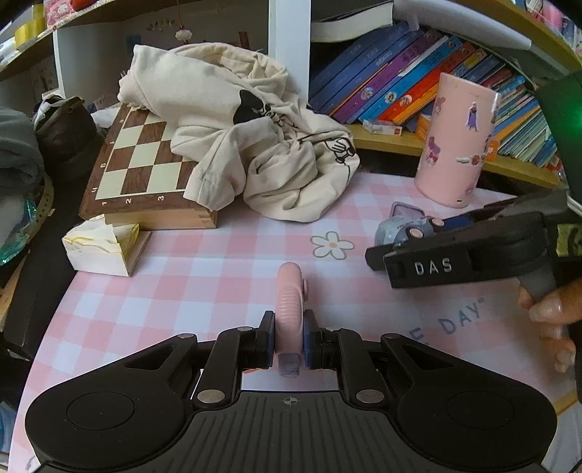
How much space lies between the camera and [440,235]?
0.12 m

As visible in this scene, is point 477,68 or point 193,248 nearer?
point 193,248

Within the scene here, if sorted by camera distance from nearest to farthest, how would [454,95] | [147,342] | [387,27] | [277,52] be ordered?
[147,342] < [454,95] < [277,52] < [387,27]

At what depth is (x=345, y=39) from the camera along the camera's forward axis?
0.27 metres

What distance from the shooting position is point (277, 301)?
0.15 meters

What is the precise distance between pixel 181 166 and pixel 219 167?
64 millimetres

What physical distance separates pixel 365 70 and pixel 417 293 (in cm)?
33.4

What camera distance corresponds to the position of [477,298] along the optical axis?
20.1 centimetres

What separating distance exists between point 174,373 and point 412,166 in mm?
424

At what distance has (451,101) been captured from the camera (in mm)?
232

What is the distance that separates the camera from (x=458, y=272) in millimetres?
103

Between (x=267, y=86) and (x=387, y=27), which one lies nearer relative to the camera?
(x=267, y=86)

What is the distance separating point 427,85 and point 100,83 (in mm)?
629

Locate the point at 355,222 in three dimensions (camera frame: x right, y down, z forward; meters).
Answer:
(0.065, -0.030, 0.273)

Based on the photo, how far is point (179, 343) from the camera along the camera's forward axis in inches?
3.33

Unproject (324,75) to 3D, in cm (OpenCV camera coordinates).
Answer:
(4.9, -26.4, 34.4)

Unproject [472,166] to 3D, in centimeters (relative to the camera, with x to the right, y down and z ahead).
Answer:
(21.7, -10.2, 26.3)

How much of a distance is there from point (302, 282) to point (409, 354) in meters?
0.09

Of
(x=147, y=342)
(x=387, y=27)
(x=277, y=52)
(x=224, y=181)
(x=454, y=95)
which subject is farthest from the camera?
(x=387, y=27)

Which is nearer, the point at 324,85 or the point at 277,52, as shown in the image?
the point at 277,52

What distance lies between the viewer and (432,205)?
306 mm

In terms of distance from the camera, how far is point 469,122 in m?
0.23

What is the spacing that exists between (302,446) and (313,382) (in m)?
0.12
